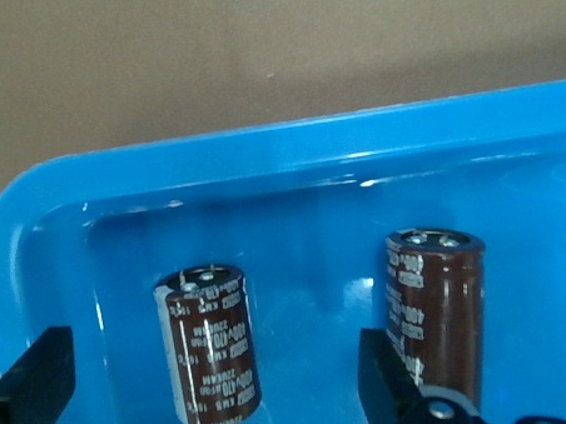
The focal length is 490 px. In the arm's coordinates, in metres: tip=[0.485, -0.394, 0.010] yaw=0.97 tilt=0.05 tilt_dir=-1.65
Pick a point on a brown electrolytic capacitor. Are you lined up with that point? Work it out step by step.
Brown electrolytic capacitor: pixel (212, 348)
Spot straight below the gripper: (216, 354)
Offset right in the picture ≈ 0.000 m
Offset up in the picture ≈ 0.010 m
Picture right, in the arm's axes = (cos(yaw), sin(yaw)) = (cos(0.97), sin(0.97)) = (0.565, 0.825)
Picture up, in the arm's axes = (-sin(yaw), cos(yaw)) = (-0.825, 0.565)
Move = offset right × picture right + offset up × picture up = 0.000 × (0.565, 0.825) + 0.010 × (-0.825, 0.565) = (-0.008, 0.006) m
New position = tip + move = (0.485, -0.394) + (-0.008, 0.006) = (0.477, -0.388) m
Length of the move = √((-0.008)² + 0.006²) = 0.010 m
Lined up (within 0.02 m)? 0.010 < 0.02, so yes
